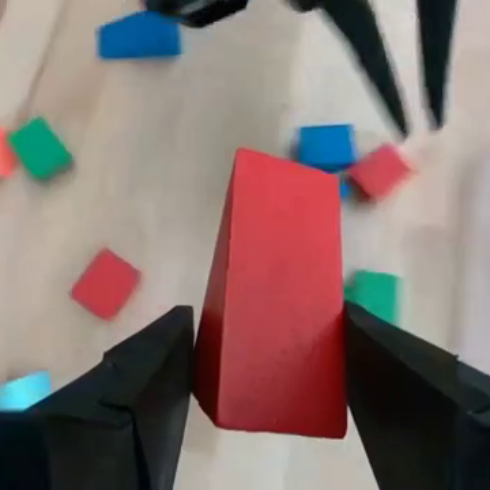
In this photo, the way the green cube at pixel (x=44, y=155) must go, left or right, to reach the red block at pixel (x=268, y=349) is right.
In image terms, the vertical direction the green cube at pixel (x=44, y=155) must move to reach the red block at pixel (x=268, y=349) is down.
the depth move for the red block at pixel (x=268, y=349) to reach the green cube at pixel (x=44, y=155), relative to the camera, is farther
